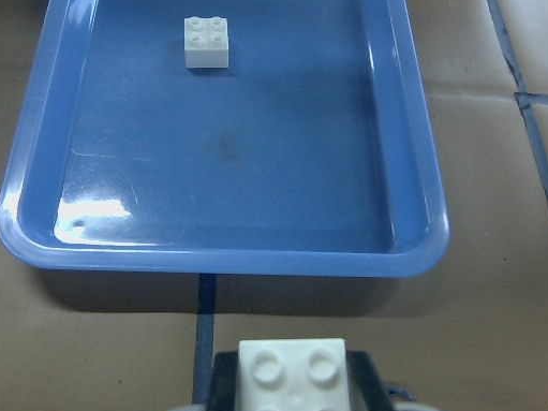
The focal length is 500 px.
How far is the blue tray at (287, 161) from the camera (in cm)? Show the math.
Real span: about 26.1 cm
Edge pixels: (21, 111), (426, 111)
Apparent span = 426 - 21 = 405 px
Depth = focal length * real span / apparent span = 500 * 26.1 / 405 = 32.2 cm
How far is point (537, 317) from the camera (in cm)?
30.5
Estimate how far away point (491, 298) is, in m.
0.308
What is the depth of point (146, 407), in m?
0.266
